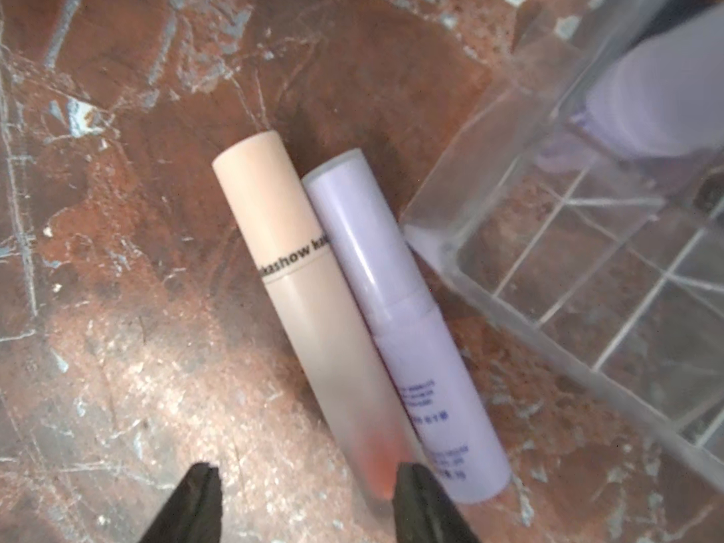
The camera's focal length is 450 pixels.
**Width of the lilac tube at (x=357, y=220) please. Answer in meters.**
Around 0.017 meters across.

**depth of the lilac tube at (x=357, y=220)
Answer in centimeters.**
That's 10.6 centimeters.

